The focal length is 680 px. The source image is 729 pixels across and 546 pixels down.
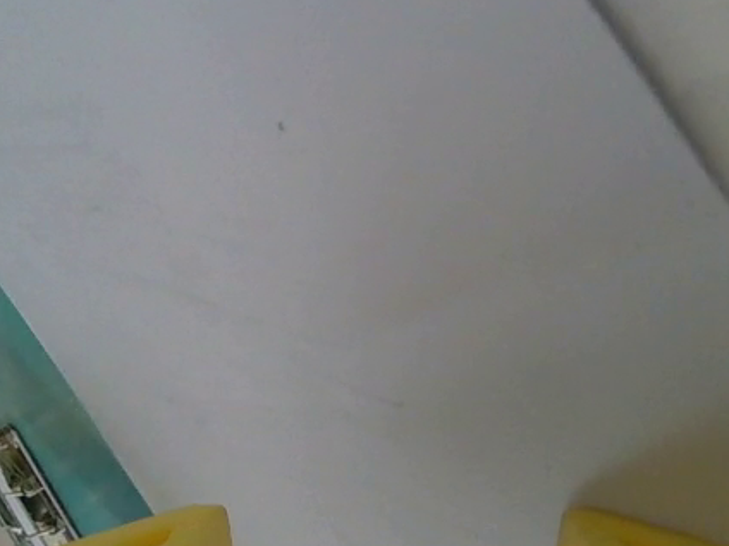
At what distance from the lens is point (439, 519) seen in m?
0.107

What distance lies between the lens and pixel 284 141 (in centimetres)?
9.4

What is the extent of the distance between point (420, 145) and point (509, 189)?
0.012 m

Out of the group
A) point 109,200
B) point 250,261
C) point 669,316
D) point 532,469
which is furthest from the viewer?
point 109,200

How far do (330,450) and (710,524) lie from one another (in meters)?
0.067

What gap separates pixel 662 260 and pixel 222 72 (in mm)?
65

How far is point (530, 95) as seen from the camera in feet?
0.216

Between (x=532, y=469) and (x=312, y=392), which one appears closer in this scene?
(x=532, y=469)

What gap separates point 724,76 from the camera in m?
0.054

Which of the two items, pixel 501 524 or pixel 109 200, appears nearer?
pixel 501 524

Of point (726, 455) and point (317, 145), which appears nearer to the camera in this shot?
point (726, 455)

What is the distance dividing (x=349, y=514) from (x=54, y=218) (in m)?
0.101

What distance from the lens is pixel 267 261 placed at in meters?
0.110

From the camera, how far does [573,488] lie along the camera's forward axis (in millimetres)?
84

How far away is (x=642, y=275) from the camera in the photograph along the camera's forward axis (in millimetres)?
65

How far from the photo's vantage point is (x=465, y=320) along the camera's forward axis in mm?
84

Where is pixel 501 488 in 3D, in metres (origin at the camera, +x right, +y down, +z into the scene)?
(0.019, 0.030, 0.093)

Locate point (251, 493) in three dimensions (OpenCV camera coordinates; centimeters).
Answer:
(-2.6, 5.1, 15.4)

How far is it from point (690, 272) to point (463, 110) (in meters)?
0.028

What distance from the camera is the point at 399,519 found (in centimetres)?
11.5

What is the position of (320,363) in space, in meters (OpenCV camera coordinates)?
(-0.007, 0.015, 0.112)

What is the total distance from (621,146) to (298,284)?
0.189 feet

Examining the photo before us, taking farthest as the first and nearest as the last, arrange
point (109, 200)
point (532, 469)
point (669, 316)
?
1. point (109, 200)
2. point (532, 469)
3. point (669, 316)
